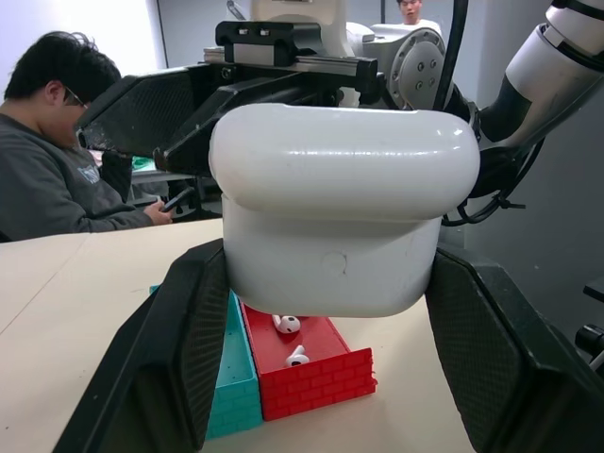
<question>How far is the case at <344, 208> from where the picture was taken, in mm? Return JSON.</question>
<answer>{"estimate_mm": 73}</answer>
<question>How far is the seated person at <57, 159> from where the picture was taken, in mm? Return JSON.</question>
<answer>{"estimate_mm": 839}</answer>
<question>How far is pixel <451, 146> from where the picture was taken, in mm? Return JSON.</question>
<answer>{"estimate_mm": 72}</answer>
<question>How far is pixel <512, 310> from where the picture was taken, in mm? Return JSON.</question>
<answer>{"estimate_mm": 63}</answer>
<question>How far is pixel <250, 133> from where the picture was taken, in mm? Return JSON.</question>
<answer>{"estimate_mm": 72}</answer>
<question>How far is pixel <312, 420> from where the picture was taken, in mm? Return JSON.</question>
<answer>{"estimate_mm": 227}</answer>
